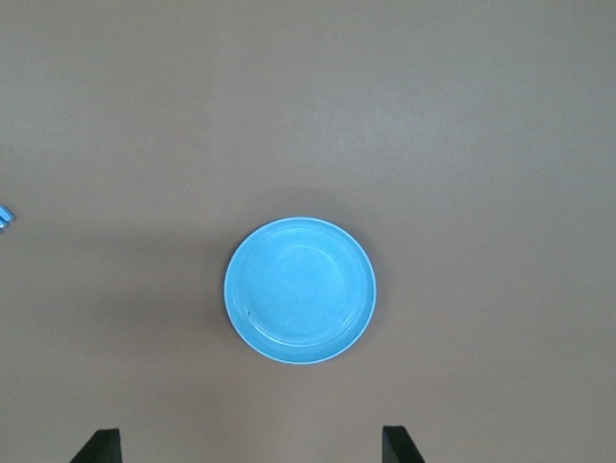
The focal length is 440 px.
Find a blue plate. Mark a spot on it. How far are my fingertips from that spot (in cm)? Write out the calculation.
Where the fingertips would meet: at (251, 434), depth ≈ 16.4 cm
Blue plate: at (299, 280), depth ≈ 59.4 cm
Forward = object depth - fingertip depth = 59.4 - 16.4 = 43.0 cm
Right of the fingertips ≈ 3.6 cm
Down from the fingertips ≈ -5.1 cm
Straight-line distance = √(forward² + right² + down²) = √(43.0² + 3.6² + (-5.1)²) = 43.5 cm
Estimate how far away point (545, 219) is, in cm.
56.4
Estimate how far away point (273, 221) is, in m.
0.558
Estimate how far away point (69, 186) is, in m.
0.584
